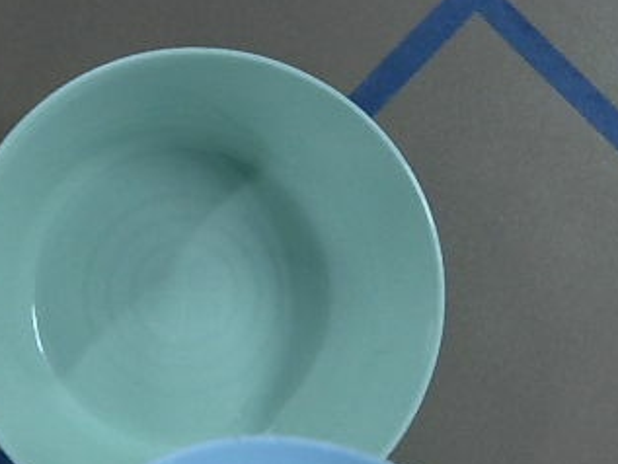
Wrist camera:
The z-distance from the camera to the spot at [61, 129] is 22.2 centimeters.
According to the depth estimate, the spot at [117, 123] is 23.8 centimeters from the camera.
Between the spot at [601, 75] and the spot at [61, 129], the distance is 17.3 centimeters.
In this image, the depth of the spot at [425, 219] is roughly 23.0 centimeters.
